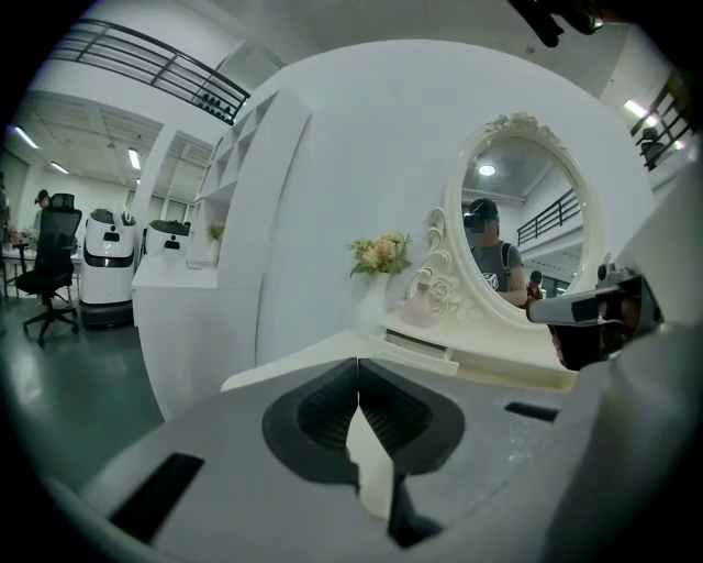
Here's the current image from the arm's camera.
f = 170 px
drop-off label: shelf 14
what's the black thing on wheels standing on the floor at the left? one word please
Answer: chair
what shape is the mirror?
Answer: the mirror is oval.
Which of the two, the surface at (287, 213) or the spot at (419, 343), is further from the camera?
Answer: surface at (287, 213)
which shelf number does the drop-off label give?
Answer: the label gives shelf 14.
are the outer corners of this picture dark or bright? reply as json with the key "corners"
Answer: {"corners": "dark"}
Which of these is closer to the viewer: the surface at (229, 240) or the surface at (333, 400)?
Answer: surface at (333, 400)
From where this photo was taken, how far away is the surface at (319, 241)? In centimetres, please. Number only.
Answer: 67.3
